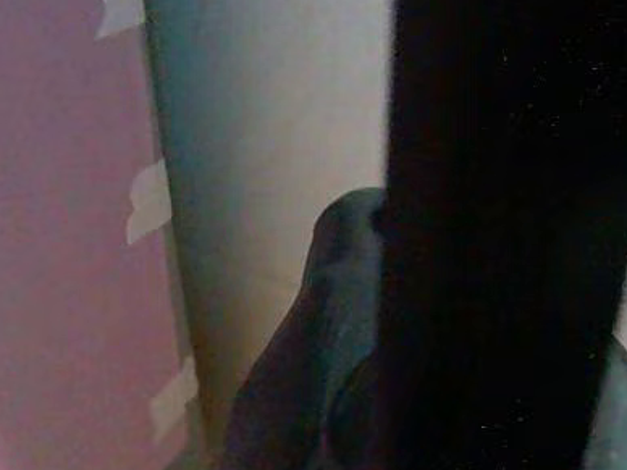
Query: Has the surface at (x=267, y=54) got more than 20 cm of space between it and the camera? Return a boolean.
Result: true
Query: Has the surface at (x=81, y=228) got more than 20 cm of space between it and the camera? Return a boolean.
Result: true
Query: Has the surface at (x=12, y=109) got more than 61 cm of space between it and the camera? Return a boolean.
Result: false
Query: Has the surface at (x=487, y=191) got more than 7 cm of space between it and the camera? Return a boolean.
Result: false
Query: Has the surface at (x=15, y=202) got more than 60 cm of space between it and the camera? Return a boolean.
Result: false
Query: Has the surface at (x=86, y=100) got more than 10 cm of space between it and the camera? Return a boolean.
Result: true
